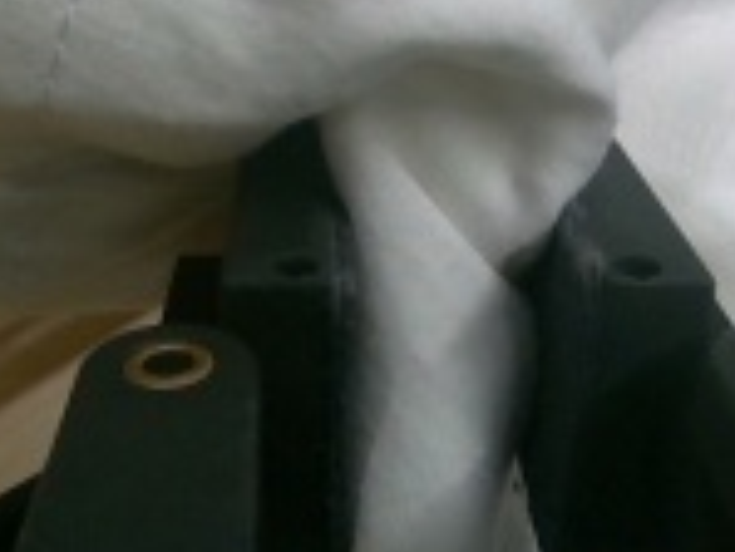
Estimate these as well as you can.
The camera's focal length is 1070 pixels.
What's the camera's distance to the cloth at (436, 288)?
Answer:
3.4in.
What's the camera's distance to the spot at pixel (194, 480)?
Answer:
2.4in.
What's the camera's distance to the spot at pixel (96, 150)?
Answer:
3.7in.
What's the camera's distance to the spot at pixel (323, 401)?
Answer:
3.1in.
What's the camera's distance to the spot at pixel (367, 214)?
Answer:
3.4in.
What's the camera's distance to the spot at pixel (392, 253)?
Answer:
3.4in.
